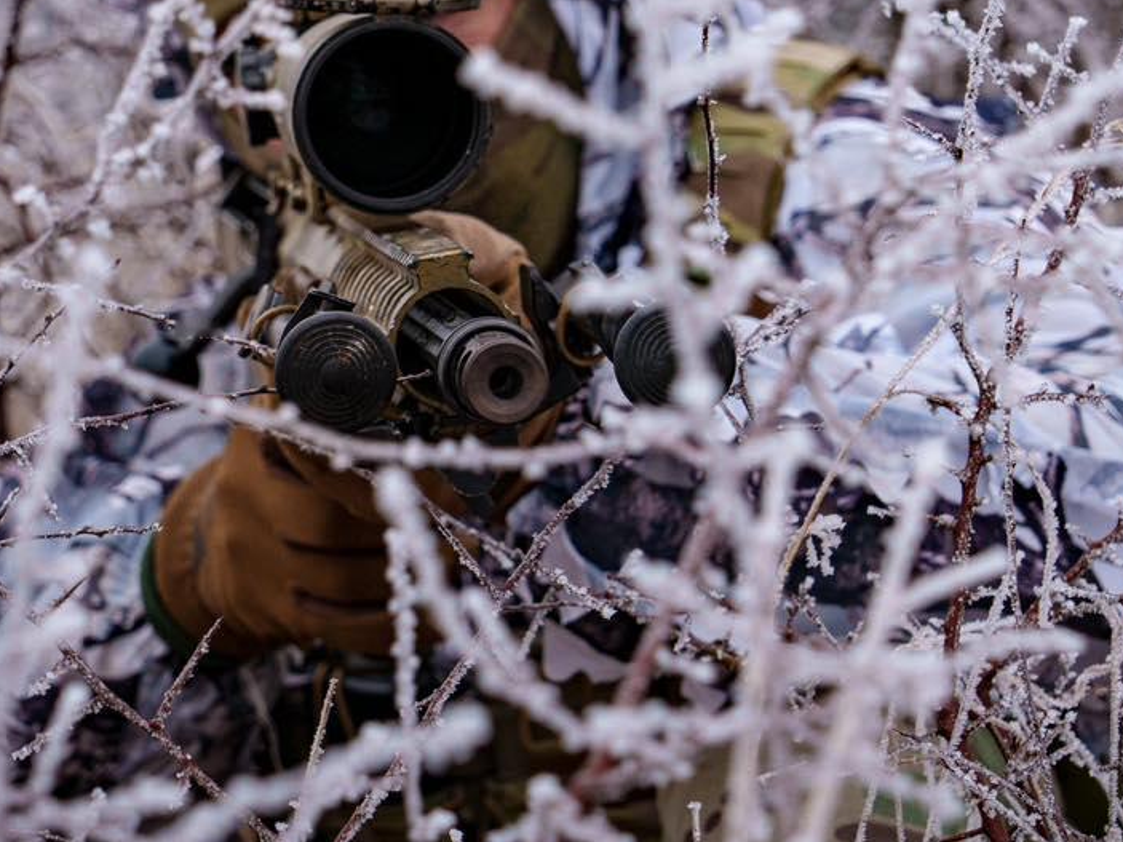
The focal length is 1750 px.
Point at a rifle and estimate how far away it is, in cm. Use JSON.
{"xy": [379, 262], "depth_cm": 51.5}
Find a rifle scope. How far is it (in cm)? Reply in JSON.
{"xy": [380, 111], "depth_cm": 56.8}
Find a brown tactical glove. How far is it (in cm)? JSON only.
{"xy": [299, 524], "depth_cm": 58.7}
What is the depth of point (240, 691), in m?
0.71
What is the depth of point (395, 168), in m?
0.56
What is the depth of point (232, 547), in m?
0.61
